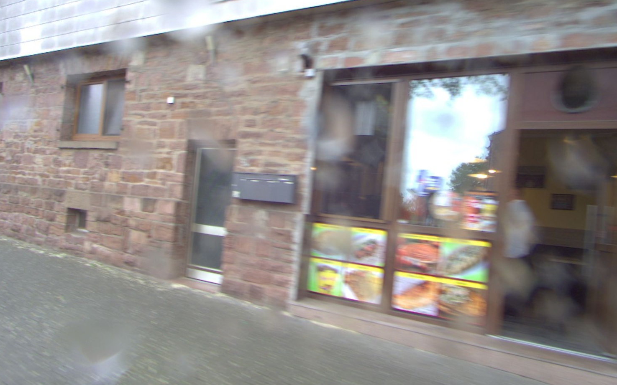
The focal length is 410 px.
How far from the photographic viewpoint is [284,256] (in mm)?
5184

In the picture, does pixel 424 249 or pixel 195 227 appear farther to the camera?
pixel 195 227

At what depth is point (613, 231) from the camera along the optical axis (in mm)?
4310

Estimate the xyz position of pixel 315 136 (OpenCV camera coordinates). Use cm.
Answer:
(8, -68, 525)

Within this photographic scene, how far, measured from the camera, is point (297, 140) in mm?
5343

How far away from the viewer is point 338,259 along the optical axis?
5219mm

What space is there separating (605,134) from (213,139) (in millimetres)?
4710

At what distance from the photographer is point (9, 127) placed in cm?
850

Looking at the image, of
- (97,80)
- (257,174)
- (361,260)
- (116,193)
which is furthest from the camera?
(97,80)

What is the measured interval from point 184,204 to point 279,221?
185cm

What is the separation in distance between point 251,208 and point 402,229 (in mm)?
2042

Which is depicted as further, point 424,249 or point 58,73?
point 58,73

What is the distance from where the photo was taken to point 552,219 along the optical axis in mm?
9341

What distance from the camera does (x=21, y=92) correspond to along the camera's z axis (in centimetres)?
838

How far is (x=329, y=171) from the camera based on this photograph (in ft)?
18.4

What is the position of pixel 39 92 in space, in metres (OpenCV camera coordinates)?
(-5.36, -1.90, 8.17)

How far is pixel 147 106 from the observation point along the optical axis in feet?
21.9

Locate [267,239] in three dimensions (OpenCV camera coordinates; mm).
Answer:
(-542, 594, 5327)

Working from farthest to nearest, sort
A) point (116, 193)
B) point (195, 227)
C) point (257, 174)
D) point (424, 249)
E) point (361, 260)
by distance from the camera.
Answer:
point (116, 193), point (195, 227), point (257, 174), point (361, 260), point (424, 249)

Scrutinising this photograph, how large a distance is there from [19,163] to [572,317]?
1015 cm

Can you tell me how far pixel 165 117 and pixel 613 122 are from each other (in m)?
5.69

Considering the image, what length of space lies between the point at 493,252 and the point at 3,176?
9342mm
